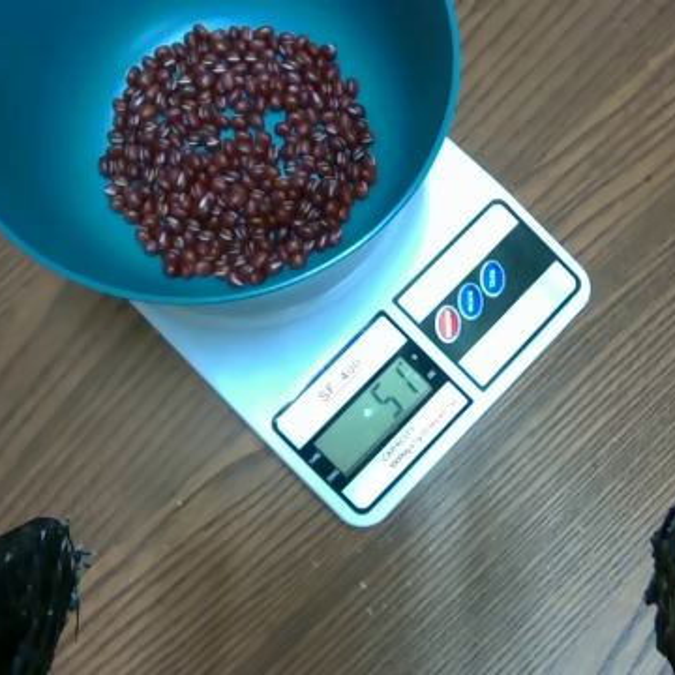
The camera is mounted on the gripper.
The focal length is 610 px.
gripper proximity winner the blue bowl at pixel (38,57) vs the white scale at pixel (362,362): the white scale
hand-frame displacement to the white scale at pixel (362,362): left by 0.1 inches / down by 2.0 inches / forward by 6.2 inches
